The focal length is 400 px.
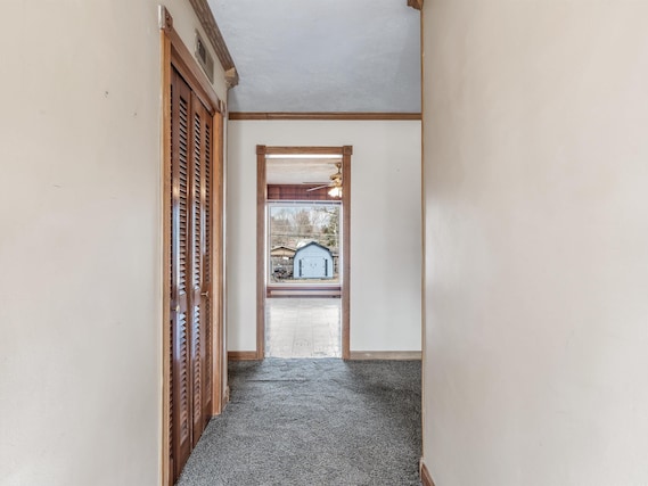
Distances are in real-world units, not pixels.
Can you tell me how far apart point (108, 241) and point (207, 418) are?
1.85 m

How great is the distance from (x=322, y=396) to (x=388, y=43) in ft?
8.70

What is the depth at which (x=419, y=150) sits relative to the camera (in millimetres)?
4258

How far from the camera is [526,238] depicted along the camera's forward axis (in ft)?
3.43

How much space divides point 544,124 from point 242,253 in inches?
139

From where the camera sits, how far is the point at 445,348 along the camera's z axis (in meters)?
1.74

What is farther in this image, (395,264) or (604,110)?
(395,264)

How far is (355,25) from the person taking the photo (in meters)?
2.50

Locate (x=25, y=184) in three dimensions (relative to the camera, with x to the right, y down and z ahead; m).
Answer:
(-0.67, -0.13, 0.88)

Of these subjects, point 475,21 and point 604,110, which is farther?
point 475,21

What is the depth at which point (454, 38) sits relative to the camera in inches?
63.7

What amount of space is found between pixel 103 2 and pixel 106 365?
115 centimetres

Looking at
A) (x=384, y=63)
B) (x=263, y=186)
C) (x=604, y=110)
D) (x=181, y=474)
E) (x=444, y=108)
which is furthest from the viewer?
(x=263, y=186)

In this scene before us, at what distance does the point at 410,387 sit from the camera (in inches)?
135

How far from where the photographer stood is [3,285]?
813 millimetres

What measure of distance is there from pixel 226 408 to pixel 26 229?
240 centimetres

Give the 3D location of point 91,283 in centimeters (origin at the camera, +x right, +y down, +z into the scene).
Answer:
(-69, 12, 117)

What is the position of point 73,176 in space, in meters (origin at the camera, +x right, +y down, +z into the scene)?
(-0.68, -0.18, 1.06)

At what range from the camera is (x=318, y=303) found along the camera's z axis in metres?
8.29

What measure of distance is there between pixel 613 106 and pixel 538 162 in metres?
0.26

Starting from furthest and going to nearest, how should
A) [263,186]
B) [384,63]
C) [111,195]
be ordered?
[263,186] → [384,63] → [111,195]

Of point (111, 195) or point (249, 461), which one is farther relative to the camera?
point (249, 461)

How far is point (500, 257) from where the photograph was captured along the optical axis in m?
1.20
